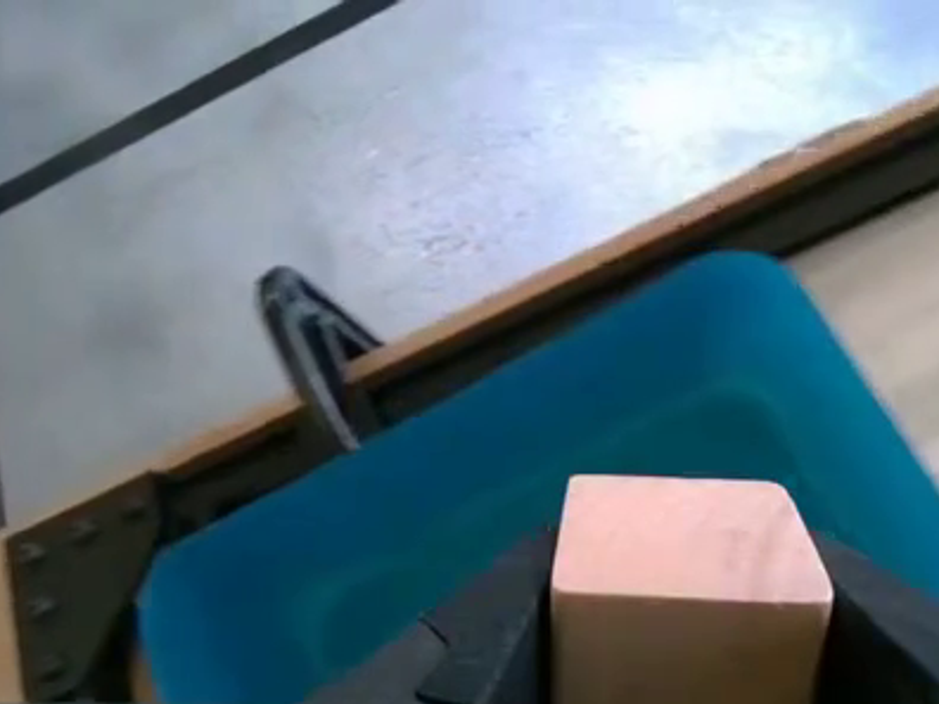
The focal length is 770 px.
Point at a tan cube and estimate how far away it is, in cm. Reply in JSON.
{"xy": [676, 638], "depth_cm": 8.1}
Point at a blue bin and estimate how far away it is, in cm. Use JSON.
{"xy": [404, 546], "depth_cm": 24.7}
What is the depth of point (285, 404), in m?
0.265
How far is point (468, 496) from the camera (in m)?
0.241
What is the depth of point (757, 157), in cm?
124.4
